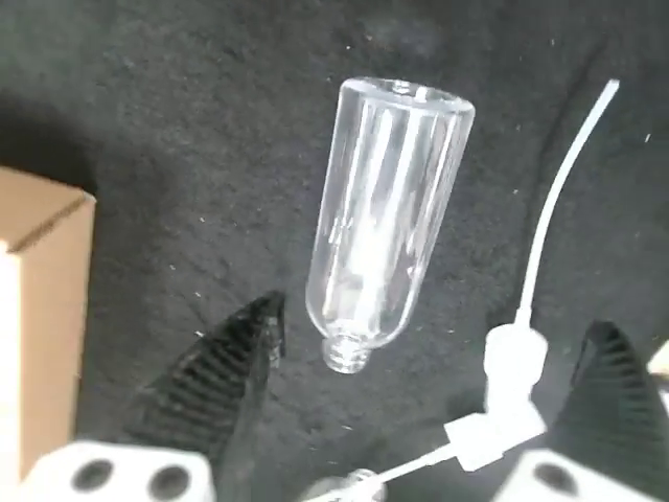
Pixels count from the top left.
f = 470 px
<question>How far away does the spot at pixel [211, 218] sit from the point where this was shot?
Options: 33.5 cm | 19.2 cm | 11.0 cm</question>
<answer>19.2 cm</answer>
<question>How much distance separates the camera from the spot at pixel [157, 25]?
Options: 48.9 cm | 15.9 cm | 27.8 cm</question>
<answer>15.9 cm</answer>
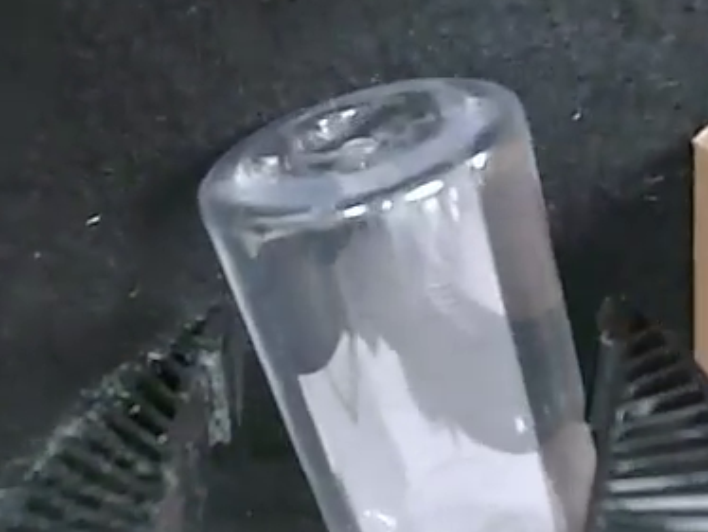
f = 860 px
<question>How far away does the spot at pixel [78, 144] sit from the point where this was shot?
Options: 97.8 cm | 49.3 cm | 12.5 cm | 24.9 cm</question>
<answer>12.5 cm</answer>
<question>How much distance separates the camera from the spot at pixel [48, 235]?
Options: 6.0 cm | 13.1 cm</question>
<answer>13.1 cm</answer>
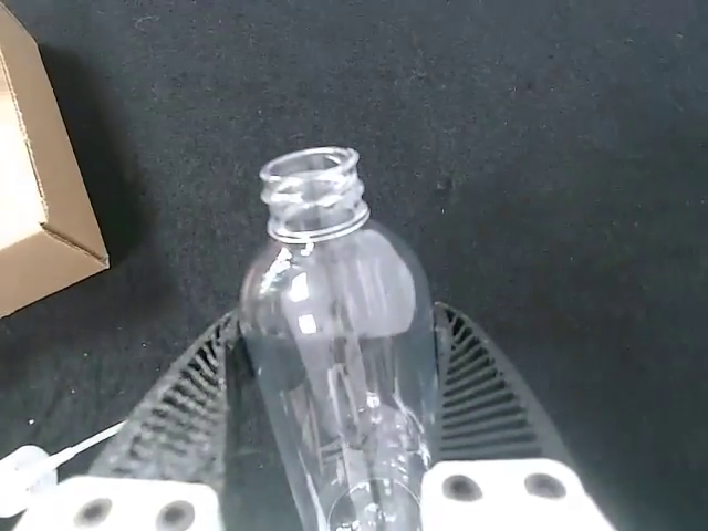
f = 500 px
<question>How far away does the spot at pixel [206, 55] sit from the point where this was shot?
Options: 49.1 cm | 27.8 cm</question>
<answer>27.8 cm</answer>
<question>How much distance separates the camera from the spot at pixel [25, 137]?
Options: 14.2 cm | 21.1 cm | 9.6 cm | 6.5 cm</question>
<answer>21.1 cm</answer>
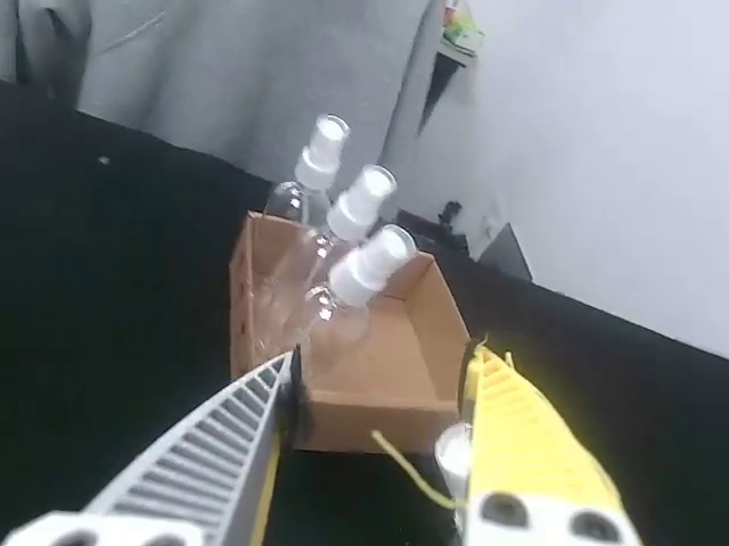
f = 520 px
<question>How far away does the spot at pixel [201, 449] sit from the point where this was shot?
Options: 9.2 cm | 15.2 cm</question>
<answer>9.2 cm</answer>
<question>How much distance separates the camera from the spot at pixel [655, 33]?
Options: 233.7 cm | 489.2 cm | 53.4 cm | 111.7 cm</question>
<answer>111.7 cm</answer>
